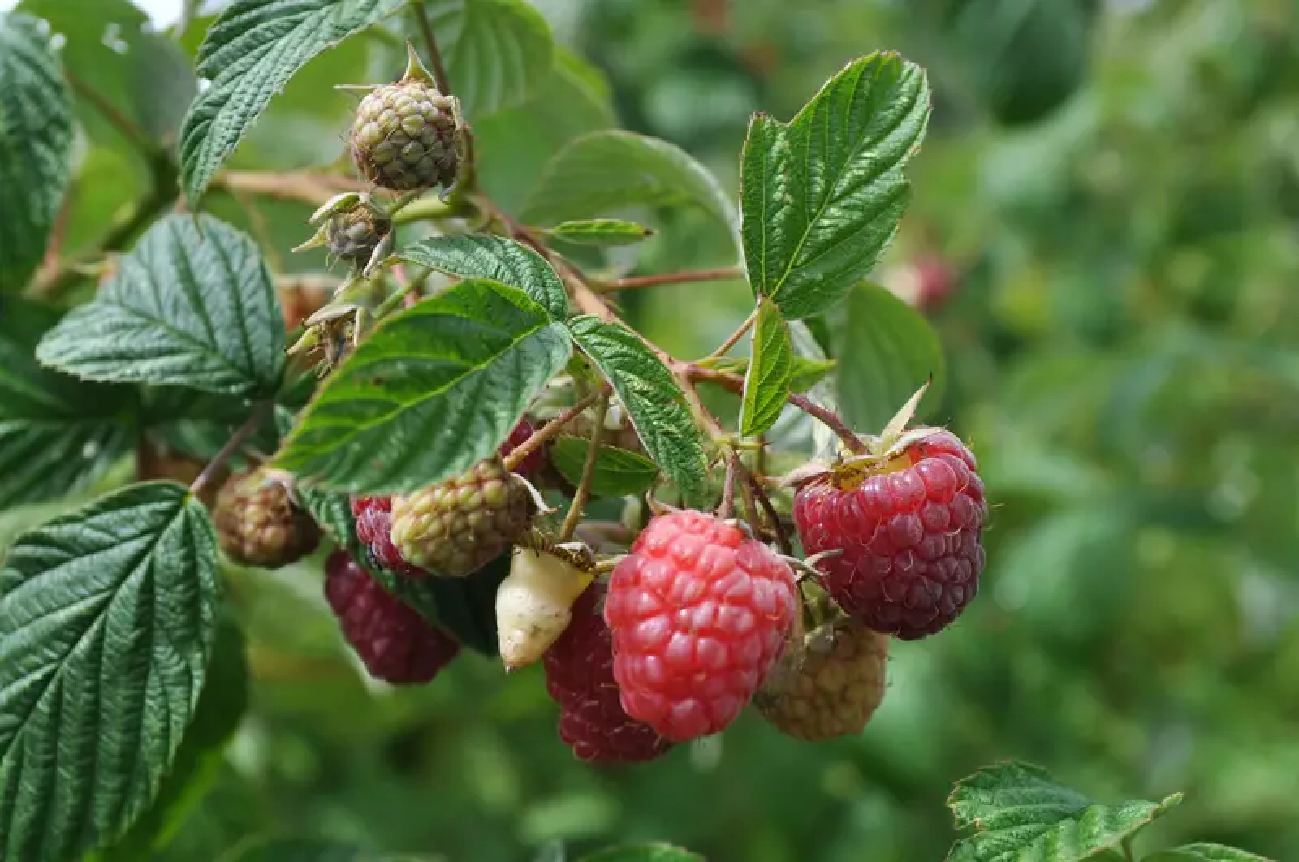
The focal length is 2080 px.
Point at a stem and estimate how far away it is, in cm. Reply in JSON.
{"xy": [585, 474], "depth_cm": 21.5}
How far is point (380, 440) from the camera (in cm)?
19.5
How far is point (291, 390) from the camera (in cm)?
25.5
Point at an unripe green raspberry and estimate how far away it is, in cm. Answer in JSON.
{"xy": [827, 682], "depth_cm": 23.6}
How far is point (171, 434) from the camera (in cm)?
27.2
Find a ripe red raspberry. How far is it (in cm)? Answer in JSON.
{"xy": [695, 622], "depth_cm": 20.4}
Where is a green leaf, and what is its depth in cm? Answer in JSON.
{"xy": [427, 392], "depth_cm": 19.9}
